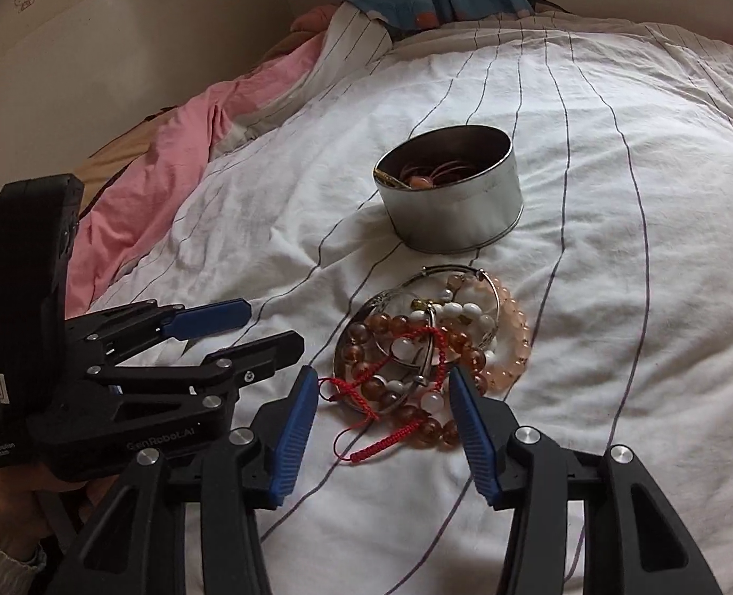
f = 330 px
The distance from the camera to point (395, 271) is 0.200 m.
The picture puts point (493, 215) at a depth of 0.184 m.
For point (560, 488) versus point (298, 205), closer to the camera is point (560, 488).
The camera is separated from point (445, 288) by 0.178 m.
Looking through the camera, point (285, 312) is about 0.208 m away.
